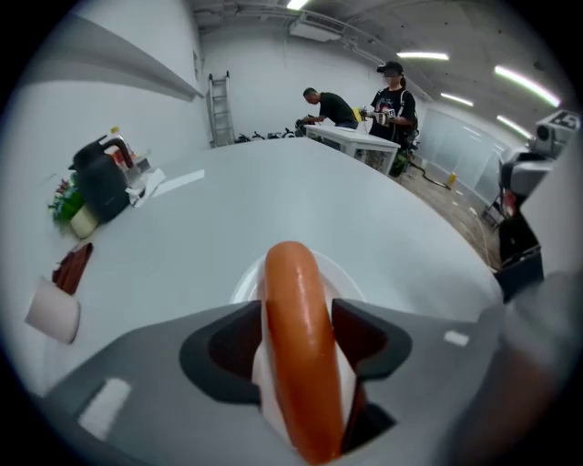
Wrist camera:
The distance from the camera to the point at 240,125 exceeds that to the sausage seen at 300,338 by 238.1 cm.
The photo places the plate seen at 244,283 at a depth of 12.7 cm.
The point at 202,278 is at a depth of 13.2 cm.
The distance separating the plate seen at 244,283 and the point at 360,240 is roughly 15.2 cm.
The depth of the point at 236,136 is 260.9 cm.
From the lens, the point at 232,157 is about 41.8 cm away.
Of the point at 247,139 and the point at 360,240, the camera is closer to the point at 360,240.
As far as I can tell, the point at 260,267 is 13.8 cm from the camera.
